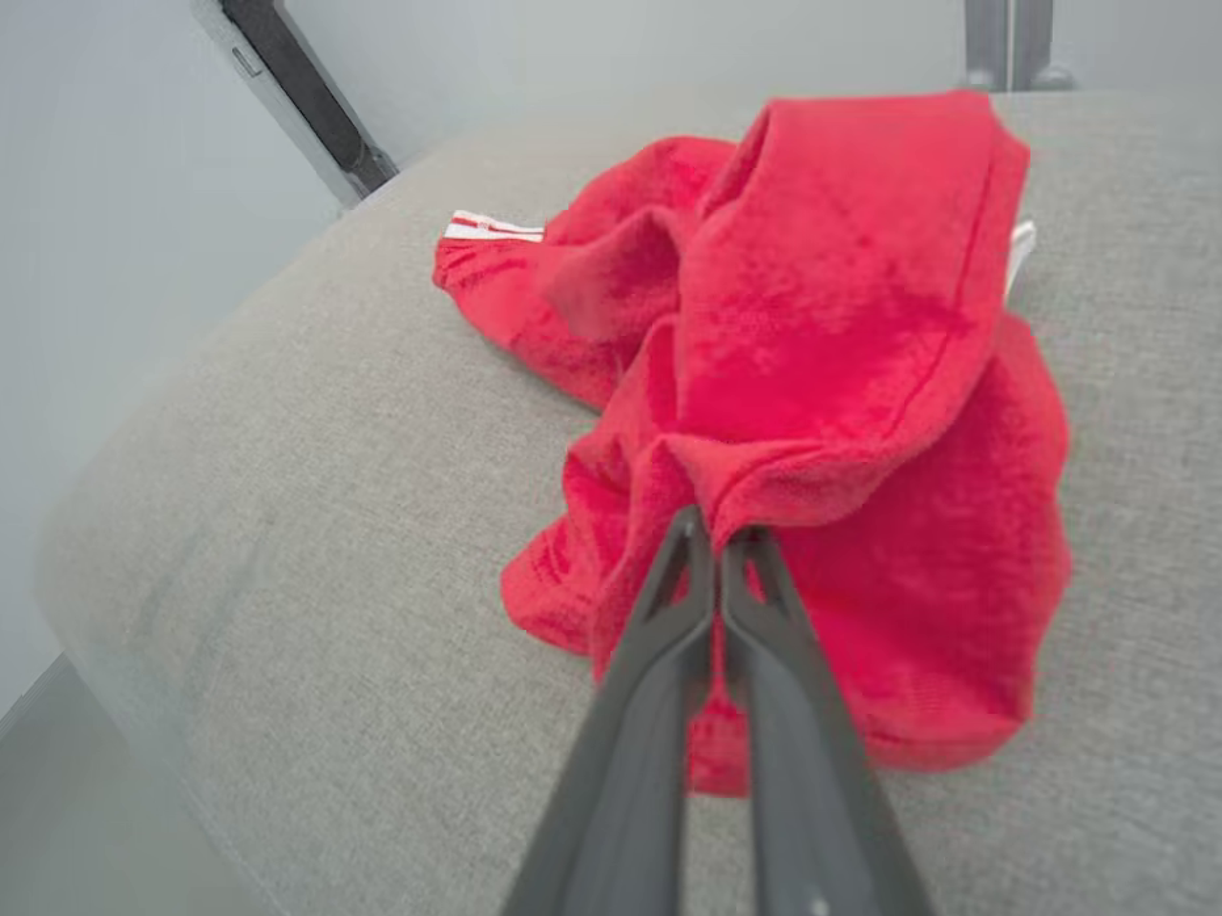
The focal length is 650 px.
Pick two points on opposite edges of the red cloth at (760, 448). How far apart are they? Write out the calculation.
True size ≈ 12.7 cm
Endpoints: (564, 477), (1059, 406)
Size in the image = sqrt((1059 - 564)^2 + (477 - 406)^2) = 500 px
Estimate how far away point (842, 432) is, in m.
0.109
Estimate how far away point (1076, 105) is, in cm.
31.1
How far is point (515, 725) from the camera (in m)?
0.205
